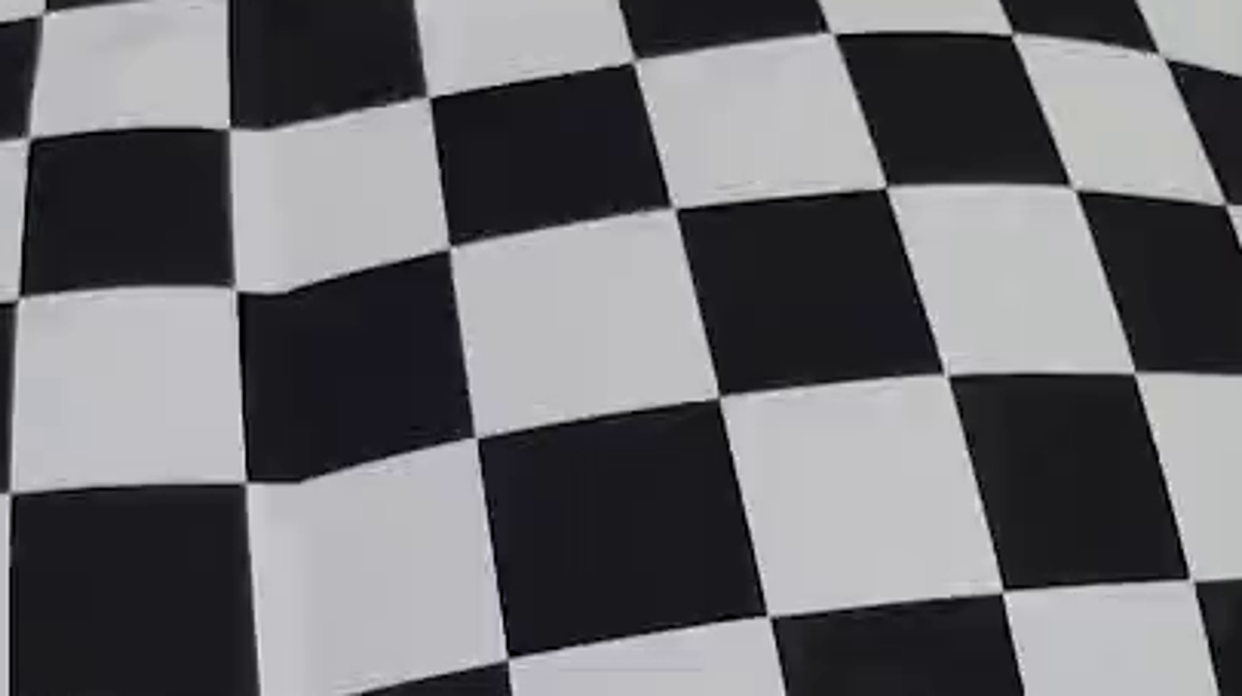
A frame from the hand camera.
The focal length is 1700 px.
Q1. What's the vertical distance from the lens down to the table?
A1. 11.8 cm

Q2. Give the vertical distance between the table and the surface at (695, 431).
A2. 0.0 cm

